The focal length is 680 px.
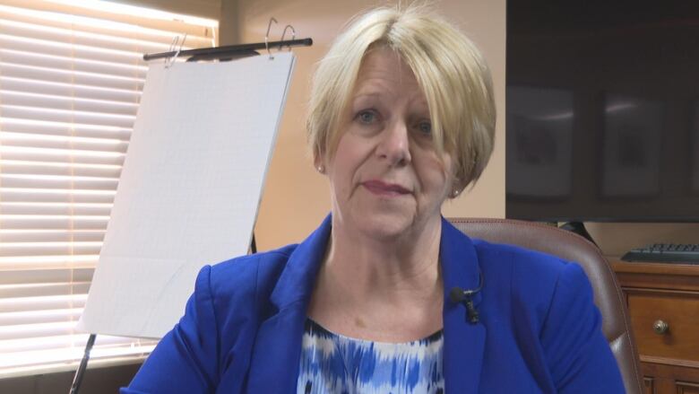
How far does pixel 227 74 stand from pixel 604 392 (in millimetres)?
1576

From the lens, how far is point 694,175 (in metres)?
1.59

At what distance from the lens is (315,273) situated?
1079 millimetres

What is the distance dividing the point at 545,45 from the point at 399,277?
42.6 inches

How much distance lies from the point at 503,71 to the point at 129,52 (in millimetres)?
1512

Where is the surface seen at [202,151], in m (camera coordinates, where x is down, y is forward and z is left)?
(-0.14, 2.10, 0.45)

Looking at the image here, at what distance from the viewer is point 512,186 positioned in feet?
6.28

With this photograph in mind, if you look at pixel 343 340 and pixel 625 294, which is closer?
pixel 343 340

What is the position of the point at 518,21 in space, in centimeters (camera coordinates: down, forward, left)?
(-49, 192, -47)

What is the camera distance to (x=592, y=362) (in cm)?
94

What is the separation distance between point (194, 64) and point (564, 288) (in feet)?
5.23

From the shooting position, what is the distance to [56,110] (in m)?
2.57

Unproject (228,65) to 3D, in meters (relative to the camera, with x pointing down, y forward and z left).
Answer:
(-0.41, 2.16, 0.38)

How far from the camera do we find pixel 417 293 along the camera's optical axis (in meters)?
1.04

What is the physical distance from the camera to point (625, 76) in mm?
1692

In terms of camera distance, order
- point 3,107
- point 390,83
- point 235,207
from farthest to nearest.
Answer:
point 3,107, point 235,207, point 390,83

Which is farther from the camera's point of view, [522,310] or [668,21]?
[668,21]

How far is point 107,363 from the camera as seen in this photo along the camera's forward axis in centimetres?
261

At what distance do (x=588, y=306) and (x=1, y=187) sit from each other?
2.19 m

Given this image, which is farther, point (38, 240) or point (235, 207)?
point (38, 240)

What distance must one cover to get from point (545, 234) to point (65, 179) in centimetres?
199

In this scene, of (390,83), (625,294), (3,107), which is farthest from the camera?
(3,107)

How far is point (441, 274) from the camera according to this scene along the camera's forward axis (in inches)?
41.7
